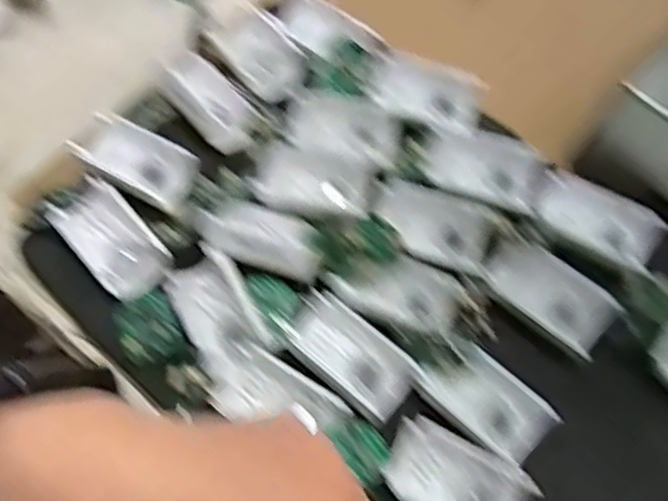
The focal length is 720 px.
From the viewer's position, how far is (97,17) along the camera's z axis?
0.445 meters

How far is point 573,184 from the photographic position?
1.309 ft

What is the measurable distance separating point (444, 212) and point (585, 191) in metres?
0.077

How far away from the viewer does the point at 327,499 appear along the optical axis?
0.198 meters

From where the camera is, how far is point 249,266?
0.362 metres

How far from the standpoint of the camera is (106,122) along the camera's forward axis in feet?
1.262

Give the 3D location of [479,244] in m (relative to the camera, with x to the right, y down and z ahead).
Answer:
(0.073, -0.003, 0.382)

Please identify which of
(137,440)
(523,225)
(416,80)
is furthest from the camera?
(416,80)

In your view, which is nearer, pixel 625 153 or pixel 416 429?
pixel 416 429

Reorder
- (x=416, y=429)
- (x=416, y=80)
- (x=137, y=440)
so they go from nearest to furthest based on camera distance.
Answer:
(x=137, y=440) < (x=416, y=429) < (x=416, y=80)

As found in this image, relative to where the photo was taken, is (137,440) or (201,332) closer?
(137,440)

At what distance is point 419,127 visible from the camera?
39.6cm

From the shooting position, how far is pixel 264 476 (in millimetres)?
200

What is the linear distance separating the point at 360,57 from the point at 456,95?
6.1 centimetres

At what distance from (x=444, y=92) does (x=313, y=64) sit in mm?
78

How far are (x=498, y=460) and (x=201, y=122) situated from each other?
0.746 ft

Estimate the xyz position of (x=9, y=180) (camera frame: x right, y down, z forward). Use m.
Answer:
(-0.186, -0.040, 0.396)

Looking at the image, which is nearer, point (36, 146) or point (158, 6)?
point (36, 146)

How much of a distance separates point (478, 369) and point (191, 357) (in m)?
0.135

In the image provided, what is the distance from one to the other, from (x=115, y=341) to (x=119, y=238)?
53 mm

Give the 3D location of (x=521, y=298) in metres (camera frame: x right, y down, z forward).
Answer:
(0.092, 0.024, 0.373)

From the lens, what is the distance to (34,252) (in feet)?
1.216

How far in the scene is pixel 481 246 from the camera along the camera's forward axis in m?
0.382
